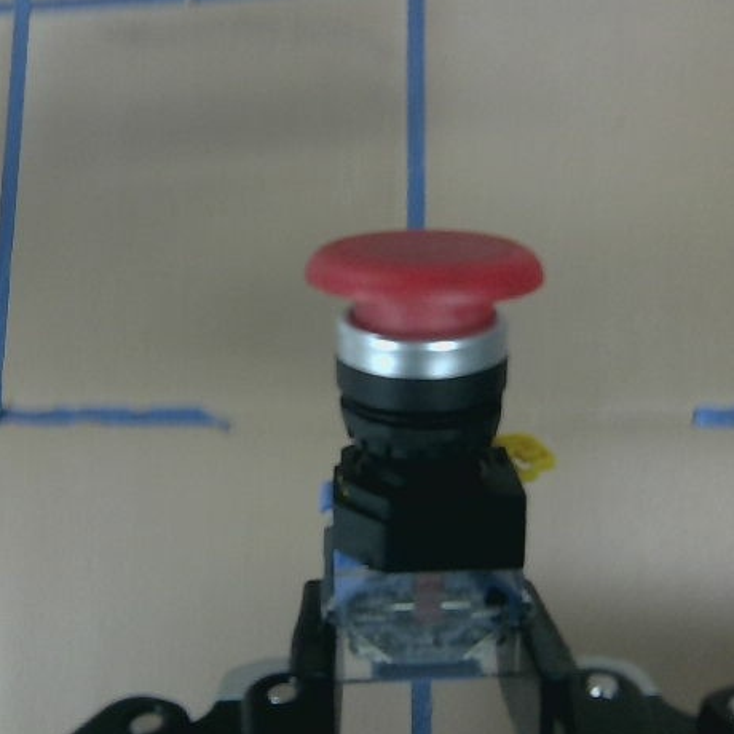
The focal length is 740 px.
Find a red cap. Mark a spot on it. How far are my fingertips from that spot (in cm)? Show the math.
Where the fingertips would meet: at (417, 625), depth ≈ 16.0 cm
Red cap: at (431, 284), depth ≈ 11.8 cm
Ahead = object depth - fingertip depth = 11.8 - 16.0 = -4.2 cm
Right of the fingertips ≈ -0.1 cm
Down from the fingertips ≈ -6.9 cm
Straight-line distance = √(ahead² + right² + down²) = √((-4.2)² + (-0.1)² + (-6.9)²) = 8.1 cm
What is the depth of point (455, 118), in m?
0.407
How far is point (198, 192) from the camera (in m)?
0.420
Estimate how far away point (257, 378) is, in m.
0.400
